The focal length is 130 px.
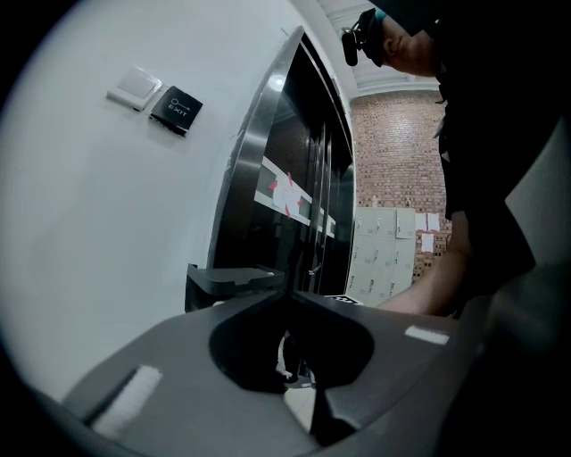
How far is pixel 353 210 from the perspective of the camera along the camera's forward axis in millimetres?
1663

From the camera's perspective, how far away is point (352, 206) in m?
1.669
